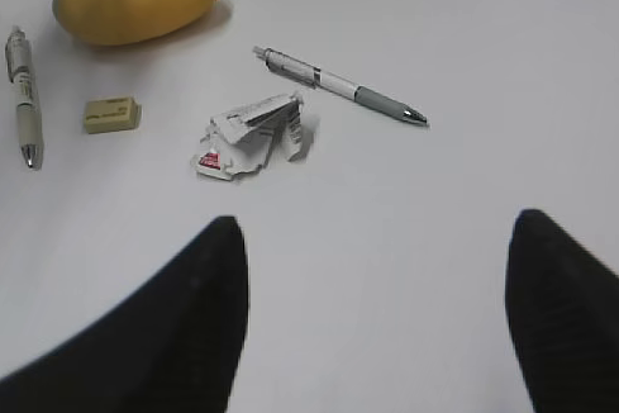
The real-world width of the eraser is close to 2.3 cm.
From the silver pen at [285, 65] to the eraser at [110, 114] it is 12.3 cm.
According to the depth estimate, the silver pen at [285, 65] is 45.2 cm from the camera.
